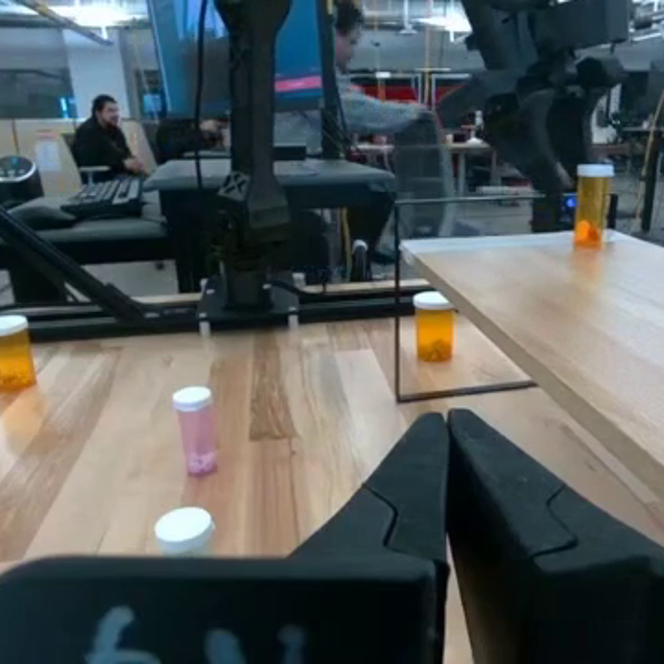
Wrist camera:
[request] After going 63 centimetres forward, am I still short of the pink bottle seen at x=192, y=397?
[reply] No
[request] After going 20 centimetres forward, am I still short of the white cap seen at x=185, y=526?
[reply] No
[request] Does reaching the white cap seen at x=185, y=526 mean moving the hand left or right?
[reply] Easy: left.
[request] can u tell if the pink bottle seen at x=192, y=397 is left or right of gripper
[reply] Left, that's it.
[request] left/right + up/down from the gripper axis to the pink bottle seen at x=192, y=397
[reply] It's 15.0 centimetres left and 13.5 centimetres down in the gripper's frame.
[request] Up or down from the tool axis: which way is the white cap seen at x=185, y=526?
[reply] In gripper coordinates, pointing straight at the white cap seen at x=185, y=526 requires the gripper to move down.
